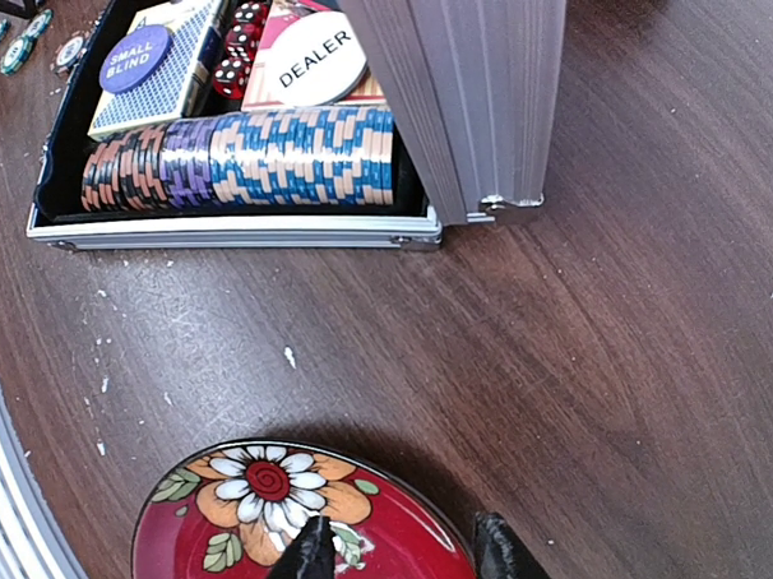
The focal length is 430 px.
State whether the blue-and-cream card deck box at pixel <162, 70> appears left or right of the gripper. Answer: left
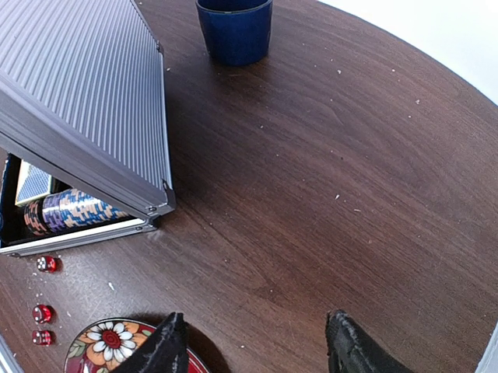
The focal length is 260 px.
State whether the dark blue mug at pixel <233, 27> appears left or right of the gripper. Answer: left
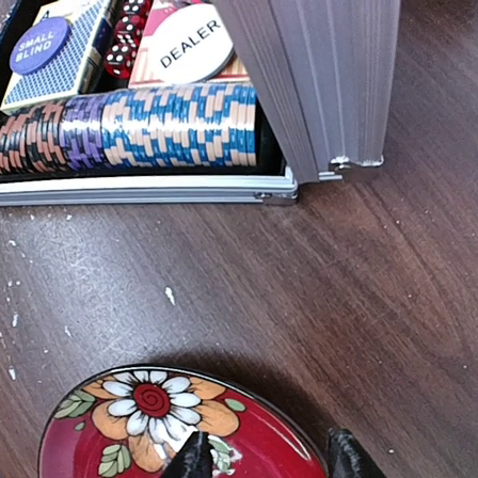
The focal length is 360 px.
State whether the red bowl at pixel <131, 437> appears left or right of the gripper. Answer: left
